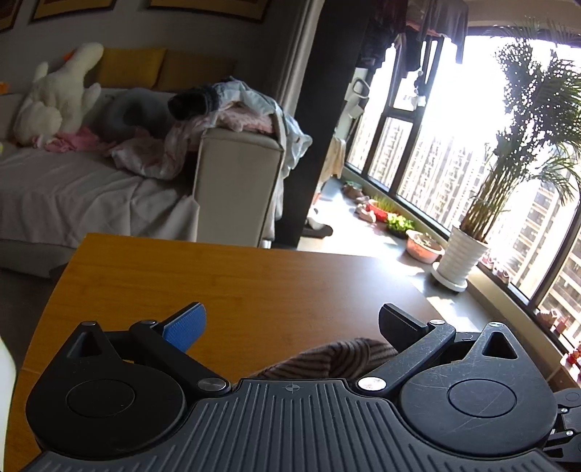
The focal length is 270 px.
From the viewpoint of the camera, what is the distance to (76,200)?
61.5 cm

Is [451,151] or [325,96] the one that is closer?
[325,96]

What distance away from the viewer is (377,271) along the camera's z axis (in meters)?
0.503

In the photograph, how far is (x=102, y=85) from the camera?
0.969m

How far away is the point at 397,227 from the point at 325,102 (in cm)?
147.4

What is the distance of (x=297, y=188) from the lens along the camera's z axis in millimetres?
1386

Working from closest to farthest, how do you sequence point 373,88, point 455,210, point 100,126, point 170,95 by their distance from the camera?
1. point 100,126
2. point 170,95
3. point 455,210
4. point 373,88

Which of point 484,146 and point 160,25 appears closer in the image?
point 160,25

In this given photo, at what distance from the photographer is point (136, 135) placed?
3.138 feet

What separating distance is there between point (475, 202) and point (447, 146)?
3.088 ft

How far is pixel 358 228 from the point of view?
2.239 meters

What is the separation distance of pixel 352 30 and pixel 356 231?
1537 millimetres

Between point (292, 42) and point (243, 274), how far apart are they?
1020 millimetres

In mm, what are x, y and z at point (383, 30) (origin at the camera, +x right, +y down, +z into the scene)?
(740, -1676, 1599)

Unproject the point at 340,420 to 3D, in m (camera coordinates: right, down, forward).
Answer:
(0.010, 0.038, 0.048)

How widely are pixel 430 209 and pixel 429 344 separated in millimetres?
2709

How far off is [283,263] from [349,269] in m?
0.125

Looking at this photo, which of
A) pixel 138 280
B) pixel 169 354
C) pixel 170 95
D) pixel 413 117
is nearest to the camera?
pixel 169 354

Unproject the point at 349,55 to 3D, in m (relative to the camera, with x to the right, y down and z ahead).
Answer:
(0.287, -0.910, 1.092)

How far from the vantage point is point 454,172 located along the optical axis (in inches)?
83.67

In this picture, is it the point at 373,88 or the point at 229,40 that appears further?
the point at 373,88

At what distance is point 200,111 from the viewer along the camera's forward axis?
683mm

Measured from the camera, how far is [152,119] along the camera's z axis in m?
1.008
